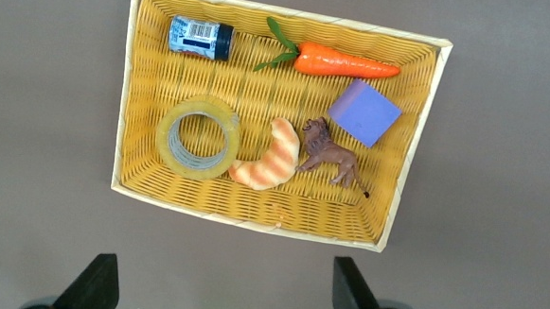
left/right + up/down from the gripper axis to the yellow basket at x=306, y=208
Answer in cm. 9.2 right and 9.5 down
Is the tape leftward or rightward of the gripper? left
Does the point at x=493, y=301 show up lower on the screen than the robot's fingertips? yes
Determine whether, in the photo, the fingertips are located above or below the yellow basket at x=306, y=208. below
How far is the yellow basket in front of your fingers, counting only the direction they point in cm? 36.2
